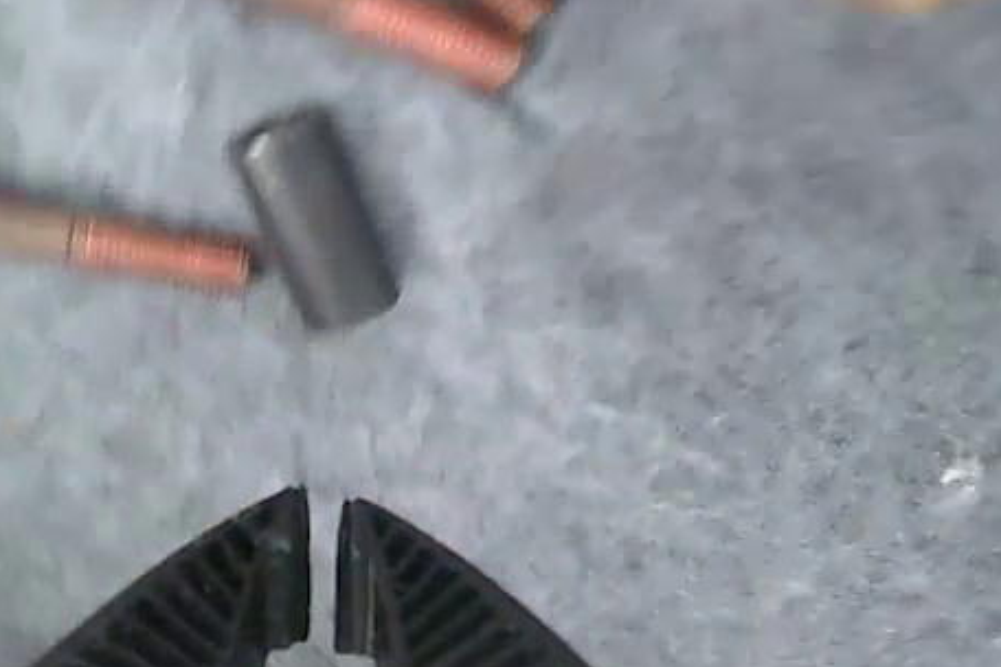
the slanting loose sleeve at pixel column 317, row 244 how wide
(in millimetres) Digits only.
19
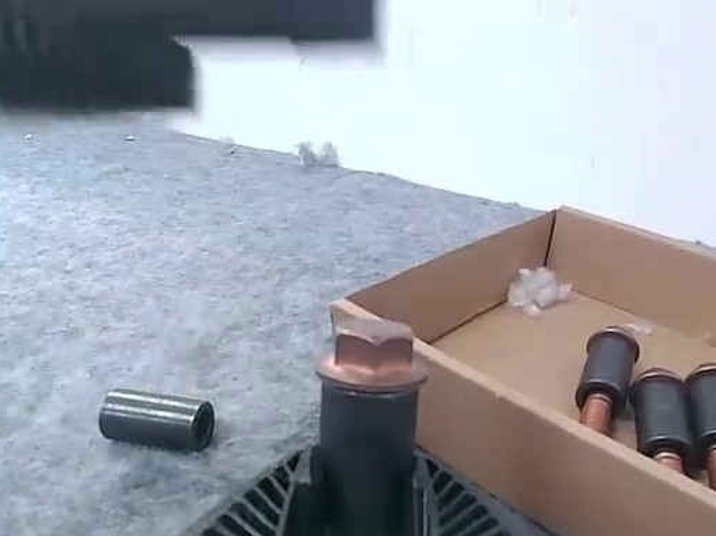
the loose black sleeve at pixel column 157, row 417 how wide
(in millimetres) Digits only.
18
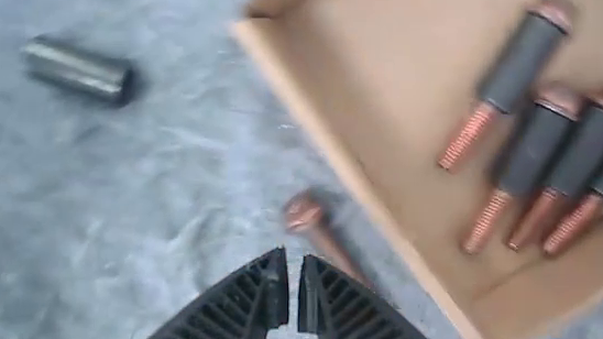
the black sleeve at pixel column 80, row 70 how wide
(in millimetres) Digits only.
17
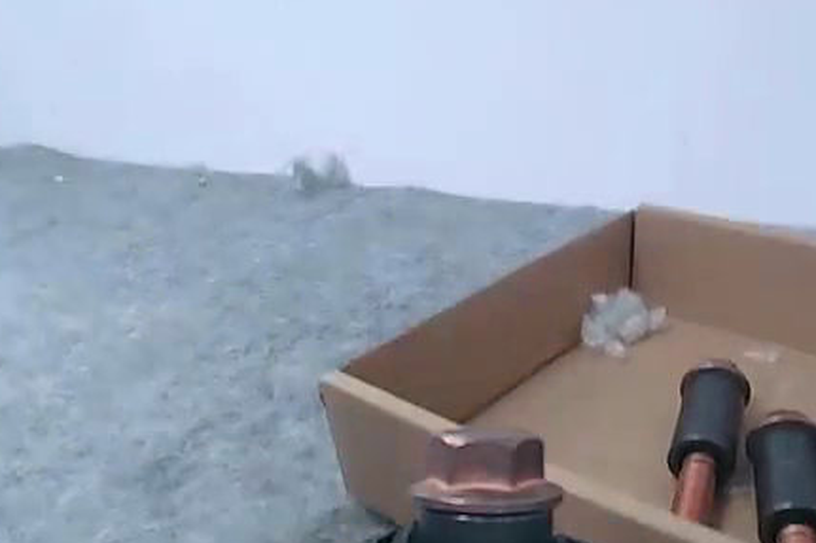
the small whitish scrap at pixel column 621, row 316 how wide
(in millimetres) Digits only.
21
